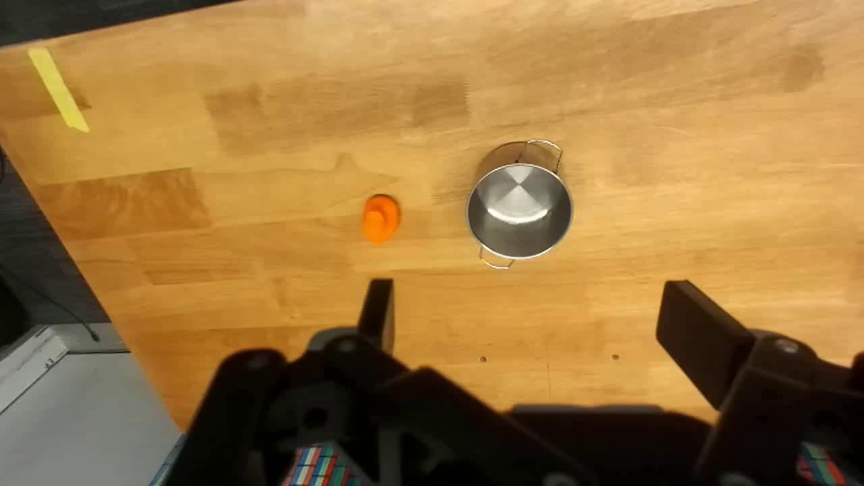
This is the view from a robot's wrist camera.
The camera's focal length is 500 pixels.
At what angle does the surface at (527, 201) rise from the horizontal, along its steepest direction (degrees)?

~4°

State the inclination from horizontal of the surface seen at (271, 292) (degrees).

~0°

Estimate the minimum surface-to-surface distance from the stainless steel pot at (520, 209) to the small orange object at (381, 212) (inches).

~3 in

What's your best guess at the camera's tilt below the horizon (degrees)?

~58°

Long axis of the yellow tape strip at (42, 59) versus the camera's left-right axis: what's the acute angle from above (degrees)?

~81°

